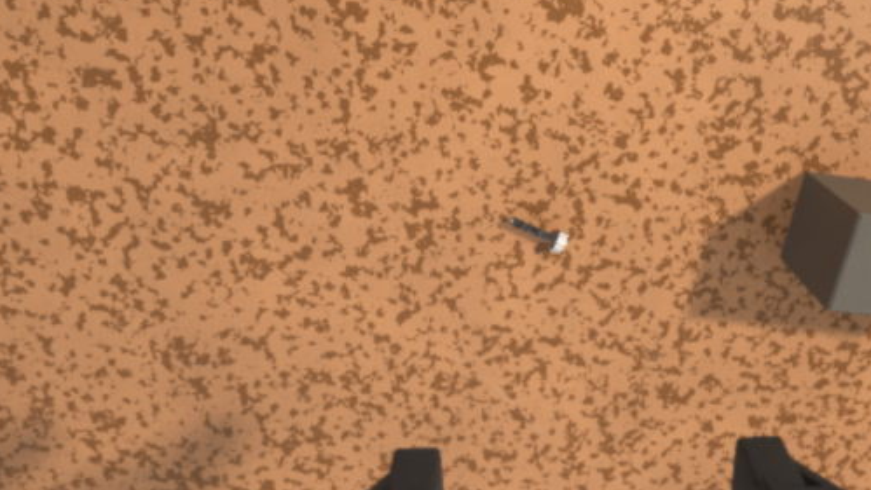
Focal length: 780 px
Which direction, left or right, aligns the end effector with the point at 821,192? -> right
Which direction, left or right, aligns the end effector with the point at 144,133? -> left
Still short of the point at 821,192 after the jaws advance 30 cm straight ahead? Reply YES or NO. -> NO
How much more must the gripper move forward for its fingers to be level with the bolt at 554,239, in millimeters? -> 122 mm
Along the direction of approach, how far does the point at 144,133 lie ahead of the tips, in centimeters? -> 12.3 cm
